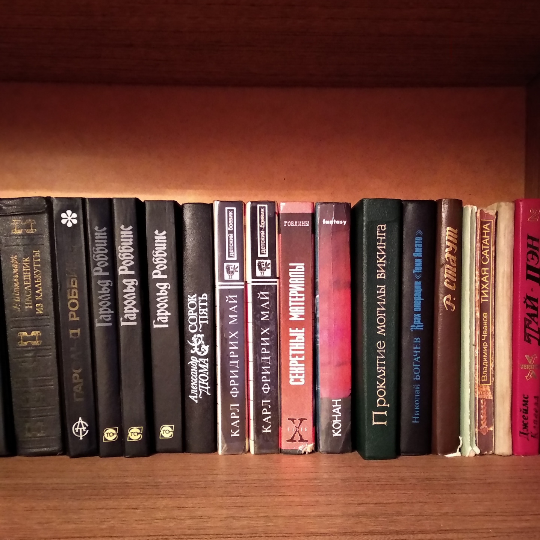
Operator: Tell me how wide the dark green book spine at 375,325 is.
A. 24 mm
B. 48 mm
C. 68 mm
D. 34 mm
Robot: D
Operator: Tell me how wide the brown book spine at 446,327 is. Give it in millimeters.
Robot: 19 mm
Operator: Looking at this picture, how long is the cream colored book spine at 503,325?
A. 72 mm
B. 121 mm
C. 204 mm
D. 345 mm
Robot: C
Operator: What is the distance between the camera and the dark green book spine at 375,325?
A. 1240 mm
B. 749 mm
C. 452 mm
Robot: C
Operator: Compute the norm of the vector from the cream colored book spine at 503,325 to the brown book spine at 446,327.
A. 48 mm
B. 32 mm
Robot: A
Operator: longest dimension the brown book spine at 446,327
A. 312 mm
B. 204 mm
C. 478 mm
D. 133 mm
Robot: B
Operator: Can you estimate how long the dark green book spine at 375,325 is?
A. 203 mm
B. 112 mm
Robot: A
